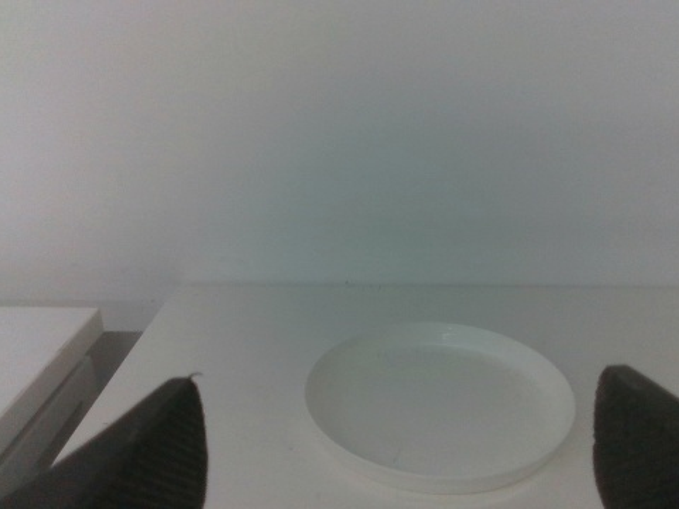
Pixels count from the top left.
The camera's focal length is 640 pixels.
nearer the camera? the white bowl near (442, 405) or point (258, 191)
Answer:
the white bowl near (442, 405)
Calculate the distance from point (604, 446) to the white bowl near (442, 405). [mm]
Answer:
around 356 millimeters
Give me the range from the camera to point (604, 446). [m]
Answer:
around 0.111 meters
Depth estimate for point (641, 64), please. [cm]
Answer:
around 56.1 centimeters
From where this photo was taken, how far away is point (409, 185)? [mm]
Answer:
around 616 millimeters
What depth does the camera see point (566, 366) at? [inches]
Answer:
around 20.0 inches
